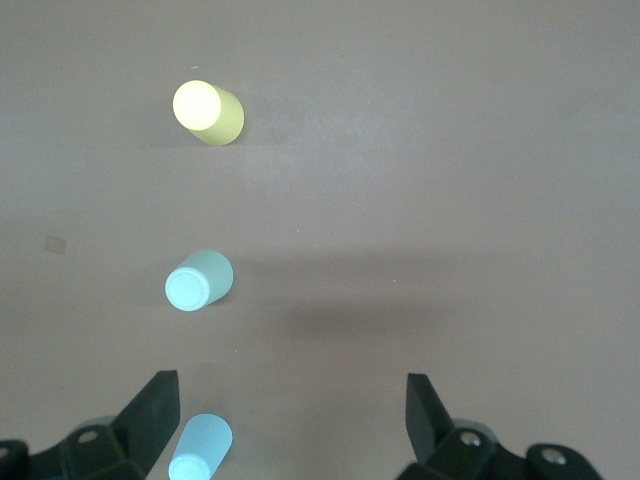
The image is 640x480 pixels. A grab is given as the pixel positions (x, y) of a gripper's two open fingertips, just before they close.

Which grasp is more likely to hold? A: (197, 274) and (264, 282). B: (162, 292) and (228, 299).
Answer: B

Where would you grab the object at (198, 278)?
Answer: [[179, 256], [216, 308]]

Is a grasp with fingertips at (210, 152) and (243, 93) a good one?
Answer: No

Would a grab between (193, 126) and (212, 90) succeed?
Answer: No

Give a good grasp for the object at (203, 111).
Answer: [[192, 142], [225, 82]]

